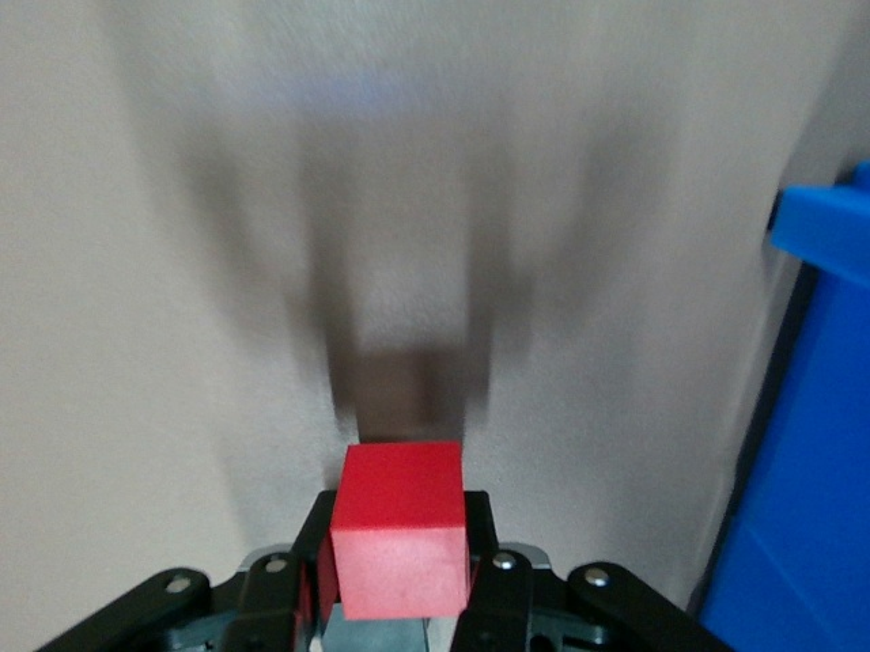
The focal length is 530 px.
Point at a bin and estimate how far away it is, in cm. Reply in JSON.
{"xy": [802, 448], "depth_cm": 16.1}
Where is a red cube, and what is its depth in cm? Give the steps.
Position in the image: (401, 530)
Edge pixels: (393, 444), (403, 619)
Apparent size = √((403 - 393)² + (619 - 444)²) = 175 px
Actual size ≈ 4.7 cm
Distance = focal length × actual size / apparent size = 530 × 4.7 / 175 = 14.2 cm
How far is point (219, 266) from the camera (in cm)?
15.0
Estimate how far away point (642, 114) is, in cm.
13.8
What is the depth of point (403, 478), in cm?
14.5
